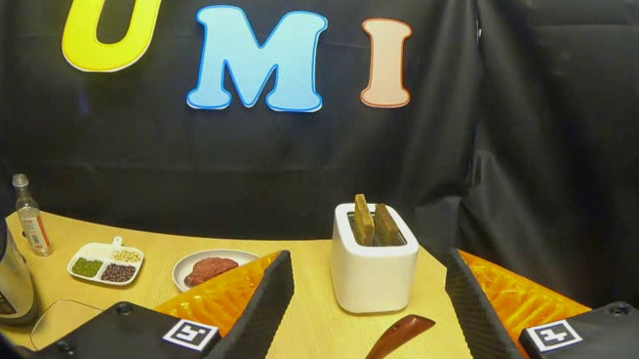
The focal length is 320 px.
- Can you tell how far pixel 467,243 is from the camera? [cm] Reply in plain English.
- About 94.4 cm from the camera.
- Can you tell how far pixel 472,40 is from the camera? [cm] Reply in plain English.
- The depth is 91.2 cm.
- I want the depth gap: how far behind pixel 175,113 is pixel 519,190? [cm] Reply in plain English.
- Estimated 12.4 cm.
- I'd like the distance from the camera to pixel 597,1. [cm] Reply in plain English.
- Maybe 45.9 cm.
